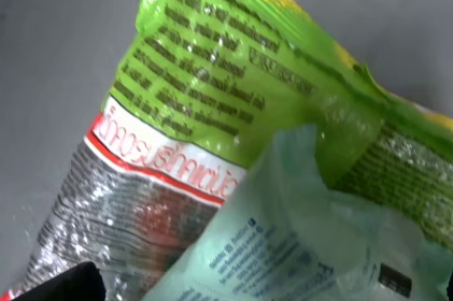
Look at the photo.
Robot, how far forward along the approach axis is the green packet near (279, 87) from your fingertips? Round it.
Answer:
2 centimetres
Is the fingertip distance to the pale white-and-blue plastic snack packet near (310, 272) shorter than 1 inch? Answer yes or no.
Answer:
Yes
